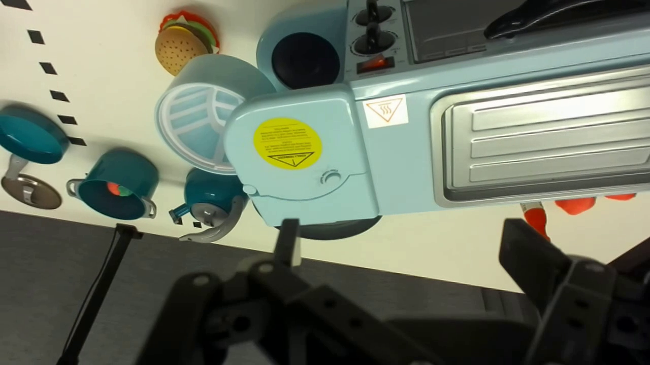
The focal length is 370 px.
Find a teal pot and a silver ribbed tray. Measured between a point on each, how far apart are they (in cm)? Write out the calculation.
Teal pot: pixel (118, 182), depth ~ 62.3 cm
Silver ribbed tray: pixel (553, 131), depth ~ 32.0 cm
Difference in the image plane ~ 54.6 cm
Depth difference = 62.3 - 32.0 = 30.3 cm
Distance = sqrt(difference in the image plane**2 + depth difference**2) = sqrt(54.6**2 + 30.3**2) = 62.4 cm
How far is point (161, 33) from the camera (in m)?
0.450
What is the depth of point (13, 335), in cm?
120.1
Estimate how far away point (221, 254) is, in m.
1.484
